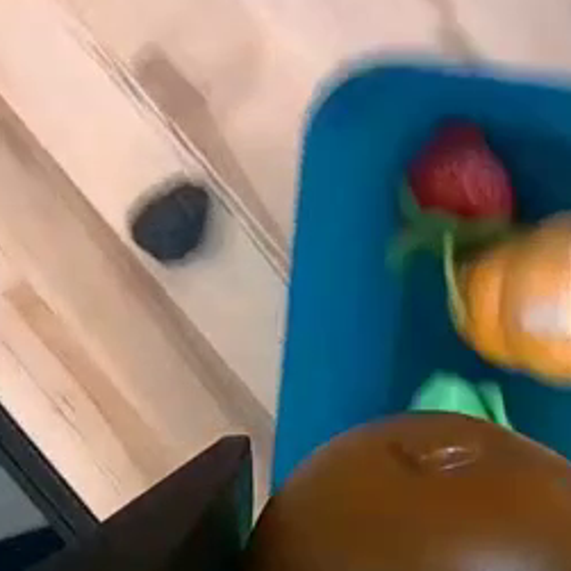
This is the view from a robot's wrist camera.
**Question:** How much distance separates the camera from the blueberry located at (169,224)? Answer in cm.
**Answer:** 22.7 cm or so.

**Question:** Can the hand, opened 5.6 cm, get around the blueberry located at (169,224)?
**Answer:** Yes

